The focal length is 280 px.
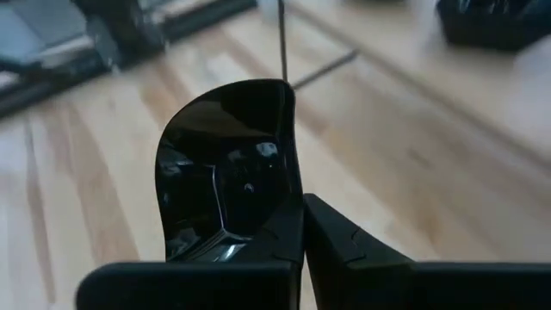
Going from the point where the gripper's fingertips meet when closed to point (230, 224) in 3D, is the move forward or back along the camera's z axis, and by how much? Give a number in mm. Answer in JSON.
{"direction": "forward", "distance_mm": 20}

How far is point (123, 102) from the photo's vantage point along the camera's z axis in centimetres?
48.8

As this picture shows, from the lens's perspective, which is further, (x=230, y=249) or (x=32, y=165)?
(x=32, y=165)

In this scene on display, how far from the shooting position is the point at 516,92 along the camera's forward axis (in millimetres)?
201

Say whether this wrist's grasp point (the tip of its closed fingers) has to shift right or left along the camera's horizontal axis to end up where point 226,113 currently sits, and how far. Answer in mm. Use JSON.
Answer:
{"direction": "left", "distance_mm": 32}

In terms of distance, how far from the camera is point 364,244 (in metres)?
0.067

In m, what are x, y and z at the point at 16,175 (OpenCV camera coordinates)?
(-0.392, 0.024, 0.421)

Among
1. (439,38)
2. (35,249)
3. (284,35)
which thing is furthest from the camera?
(284,35)

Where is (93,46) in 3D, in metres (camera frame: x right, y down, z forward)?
(-0.381, -0.233, 0.579)

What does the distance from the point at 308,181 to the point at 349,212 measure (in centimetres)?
6.3

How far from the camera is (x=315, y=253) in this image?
0.084 m

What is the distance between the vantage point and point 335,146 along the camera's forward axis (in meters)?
0.377

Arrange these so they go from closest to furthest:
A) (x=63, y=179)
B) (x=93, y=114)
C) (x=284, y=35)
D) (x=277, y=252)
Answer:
(x=277, y=252) → (x=63, y=179) → (x=93, y=114) → (x=284, y=35)

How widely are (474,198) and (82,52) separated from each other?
720 mm

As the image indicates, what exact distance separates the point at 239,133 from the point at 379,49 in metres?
0.187

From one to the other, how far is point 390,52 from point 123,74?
19.60 inches

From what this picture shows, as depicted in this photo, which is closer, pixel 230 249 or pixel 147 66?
pixel 230 249

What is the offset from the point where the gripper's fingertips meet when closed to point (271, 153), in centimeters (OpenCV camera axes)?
(-1.3, -2.1, 1.1)

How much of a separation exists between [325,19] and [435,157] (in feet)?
0.699

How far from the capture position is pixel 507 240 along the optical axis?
0.283 meters

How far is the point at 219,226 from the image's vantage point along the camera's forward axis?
131 mm

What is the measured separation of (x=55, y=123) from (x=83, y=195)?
188 millimetres

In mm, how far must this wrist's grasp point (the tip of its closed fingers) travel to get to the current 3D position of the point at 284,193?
14

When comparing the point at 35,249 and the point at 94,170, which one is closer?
the point at 35,249

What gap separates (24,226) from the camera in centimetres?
36.5

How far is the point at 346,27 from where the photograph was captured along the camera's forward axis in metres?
0.275

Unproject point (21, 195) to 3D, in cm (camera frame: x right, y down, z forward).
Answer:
(-36.1, 5.2, 39.6)
